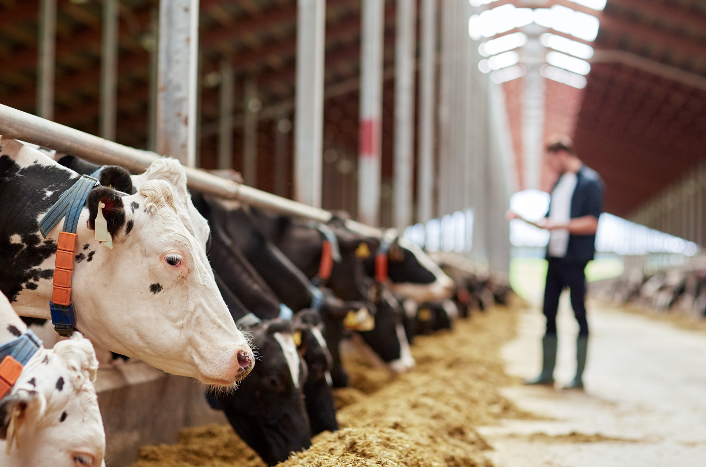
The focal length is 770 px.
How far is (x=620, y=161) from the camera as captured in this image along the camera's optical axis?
140 feet

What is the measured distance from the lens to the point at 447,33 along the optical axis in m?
16.7

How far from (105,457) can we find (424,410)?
192 centimetres

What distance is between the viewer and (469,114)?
20.7 m

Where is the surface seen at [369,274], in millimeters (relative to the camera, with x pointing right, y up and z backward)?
(147, -371, -6924)

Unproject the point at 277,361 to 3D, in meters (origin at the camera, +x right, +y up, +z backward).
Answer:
(-0.29, -0.50, -2.95)

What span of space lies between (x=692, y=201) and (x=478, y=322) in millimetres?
28795

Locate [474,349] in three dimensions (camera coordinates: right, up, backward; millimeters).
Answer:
(1293, -1236, -8188)

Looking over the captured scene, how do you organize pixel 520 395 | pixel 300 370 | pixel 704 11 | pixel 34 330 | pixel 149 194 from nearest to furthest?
pixel 149 194 → pixel 34 330 → pixel 300 370 → pixel 520 395 → pixel 704 11

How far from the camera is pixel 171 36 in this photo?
3.77 m

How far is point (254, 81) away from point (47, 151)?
18.3m

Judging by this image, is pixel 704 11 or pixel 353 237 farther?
pixel 704 11

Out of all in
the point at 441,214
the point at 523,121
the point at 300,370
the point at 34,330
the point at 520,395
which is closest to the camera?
the point at 34,330

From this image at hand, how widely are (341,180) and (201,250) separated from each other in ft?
94.0

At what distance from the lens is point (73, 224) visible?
2006 mm

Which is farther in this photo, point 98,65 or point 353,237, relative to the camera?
point 98,65

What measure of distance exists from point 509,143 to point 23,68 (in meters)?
35.5

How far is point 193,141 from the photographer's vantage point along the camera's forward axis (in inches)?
150

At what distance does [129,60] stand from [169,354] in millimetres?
16565

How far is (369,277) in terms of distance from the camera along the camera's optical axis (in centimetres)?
686

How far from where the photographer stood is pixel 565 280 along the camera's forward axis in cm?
595

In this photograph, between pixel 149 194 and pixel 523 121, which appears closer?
pixel 149 194

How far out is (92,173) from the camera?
7.92 ft
